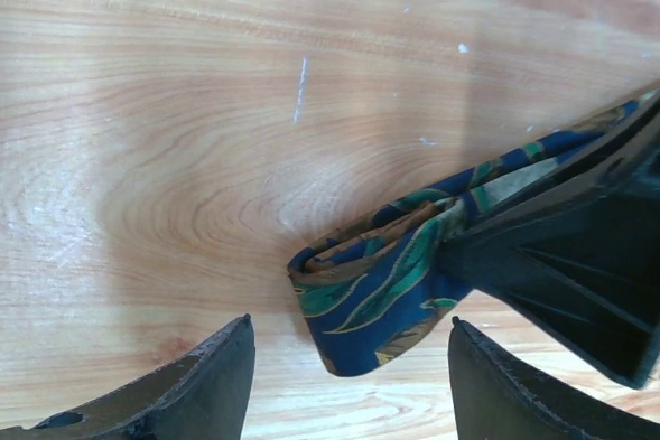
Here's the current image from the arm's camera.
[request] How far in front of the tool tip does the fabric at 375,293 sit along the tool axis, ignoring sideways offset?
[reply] The fabric at 375,293: 1.8 cm.
